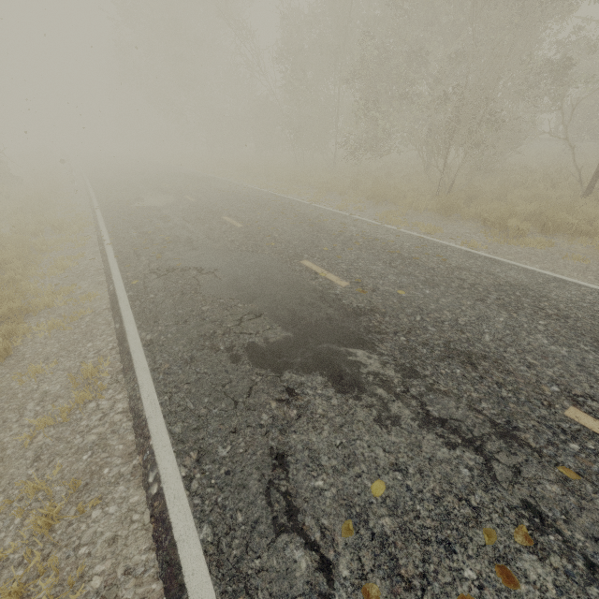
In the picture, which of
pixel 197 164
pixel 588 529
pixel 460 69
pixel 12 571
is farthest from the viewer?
pixel 197 164

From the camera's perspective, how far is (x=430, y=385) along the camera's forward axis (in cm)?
348

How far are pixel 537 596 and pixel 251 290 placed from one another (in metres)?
4.98

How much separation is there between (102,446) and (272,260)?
4651 millimetres

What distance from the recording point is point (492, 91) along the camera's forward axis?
995cm

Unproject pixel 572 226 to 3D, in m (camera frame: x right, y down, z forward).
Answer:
(7.72, -2.08, 8.48)

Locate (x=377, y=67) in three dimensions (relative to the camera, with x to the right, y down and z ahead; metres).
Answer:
(3.60, -10.66, 13.79)

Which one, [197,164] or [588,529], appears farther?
[197,164]

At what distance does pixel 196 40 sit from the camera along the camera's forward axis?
24.8m

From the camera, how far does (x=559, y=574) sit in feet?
6.65

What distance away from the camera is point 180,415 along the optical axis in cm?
343

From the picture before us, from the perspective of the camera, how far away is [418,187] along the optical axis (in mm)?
13898

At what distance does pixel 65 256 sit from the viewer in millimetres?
8641

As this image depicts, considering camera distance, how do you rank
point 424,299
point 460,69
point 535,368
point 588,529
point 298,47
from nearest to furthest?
point 588,529 < point 535,368 < point 424,299 < point 460,69 < point 298,47

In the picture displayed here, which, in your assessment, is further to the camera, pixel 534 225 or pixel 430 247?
pixel 534 225

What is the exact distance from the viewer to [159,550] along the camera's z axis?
242 cm

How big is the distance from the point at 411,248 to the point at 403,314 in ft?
10.1

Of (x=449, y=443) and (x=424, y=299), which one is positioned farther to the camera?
(x=424, y=299)

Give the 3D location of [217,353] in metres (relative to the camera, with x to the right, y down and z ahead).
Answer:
(-1.17, 0.77, 4.27)

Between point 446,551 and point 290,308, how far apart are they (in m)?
3.58

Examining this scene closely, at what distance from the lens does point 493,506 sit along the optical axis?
2391 mm

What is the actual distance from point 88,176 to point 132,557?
28726 mm

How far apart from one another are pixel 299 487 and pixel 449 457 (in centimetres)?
140
